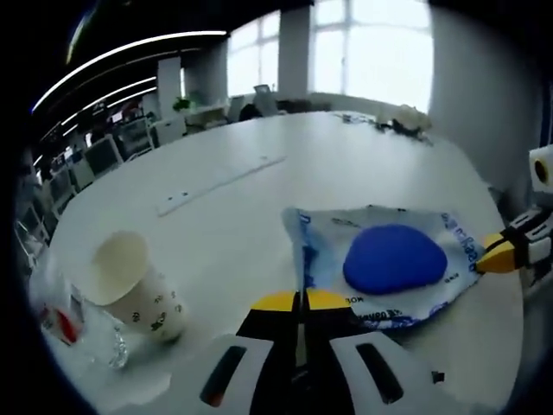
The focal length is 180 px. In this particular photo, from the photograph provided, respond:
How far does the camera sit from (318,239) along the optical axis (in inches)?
6.37

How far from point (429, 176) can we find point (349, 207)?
31.2 centimetres

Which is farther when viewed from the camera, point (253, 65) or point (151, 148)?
point (253, 65)

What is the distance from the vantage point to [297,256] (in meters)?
0.14

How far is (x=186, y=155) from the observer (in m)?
0.46

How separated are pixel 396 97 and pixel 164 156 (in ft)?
7.61

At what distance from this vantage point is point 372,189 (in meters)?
0.31

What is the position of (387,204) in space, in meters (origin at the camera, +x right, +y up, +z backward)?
(0.150, 0.014, -0.272)

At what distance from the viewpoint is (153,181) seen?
0.33m

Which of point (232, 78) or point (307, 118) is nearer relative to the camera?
point (307, 118)

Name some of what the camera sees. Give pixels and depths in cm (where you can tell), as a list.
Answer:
- thin strip (220,183): 31.4 cm
- clear plastic bag (102,333)
- crumpled clear wrapper (73,324)
- printed paper cup (138,290)
- white table (285,164): 38.1 cm

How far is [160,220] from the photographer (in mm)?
227

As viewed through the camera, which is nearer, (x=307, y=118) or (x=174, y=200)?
(x=174, y=200)

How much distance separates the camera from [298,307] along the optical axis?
0.10 metres

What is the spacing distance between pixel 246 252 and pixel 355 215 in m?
0.12

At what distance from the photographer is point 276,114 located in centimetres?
154.9

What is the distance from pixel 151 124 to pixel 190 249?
2.95 m

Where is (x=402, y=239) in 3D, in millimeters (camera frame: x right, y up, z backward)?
(103, -26, -154)
